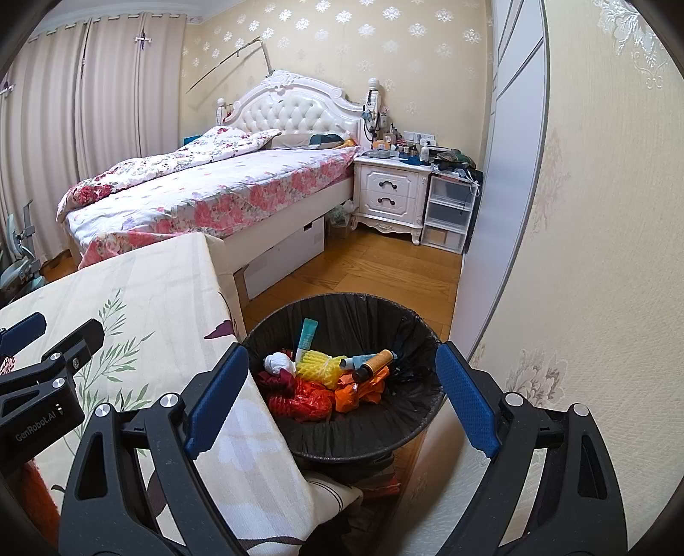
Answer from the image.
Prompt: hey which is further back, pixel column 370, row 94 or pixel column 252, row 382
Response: pixel column 370, row 94

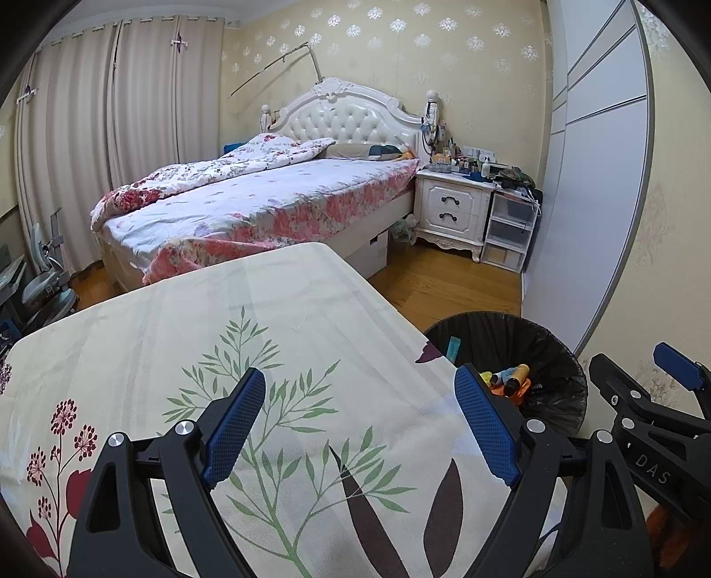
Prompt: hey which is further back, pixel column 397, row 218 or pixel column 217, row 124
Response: pixel column 217, row 124

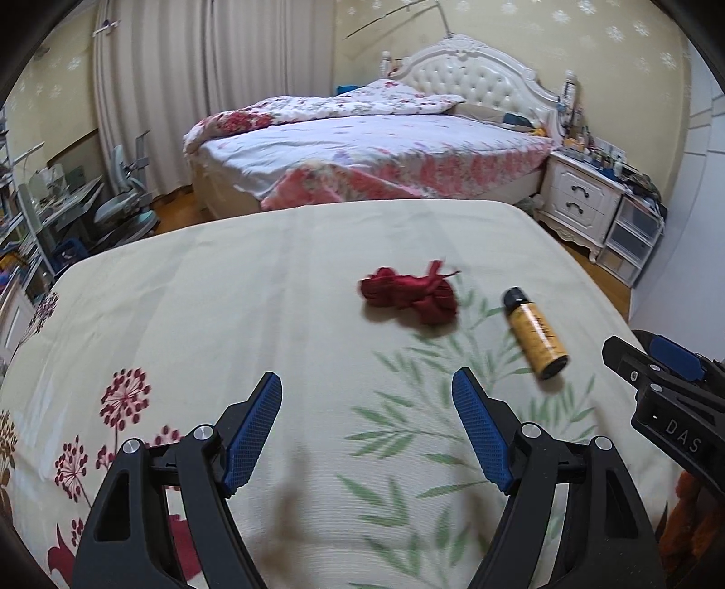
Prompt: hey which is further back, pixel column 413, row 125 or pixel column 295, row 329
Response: pixel column 413, row 125

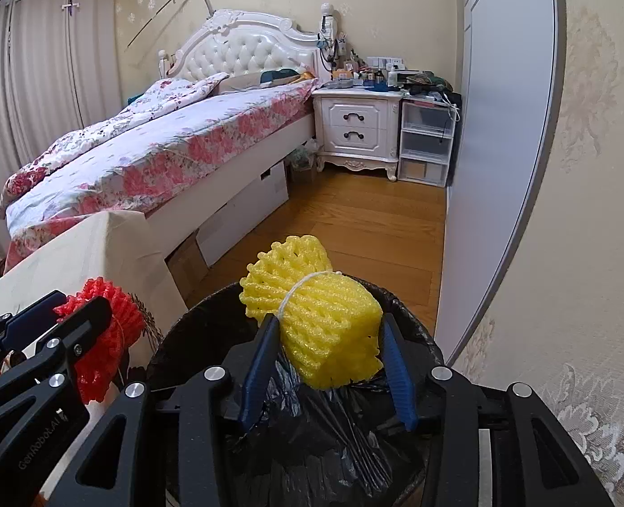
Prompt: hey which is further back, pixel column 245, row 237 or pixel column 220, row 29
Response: pixel column 220, row 29

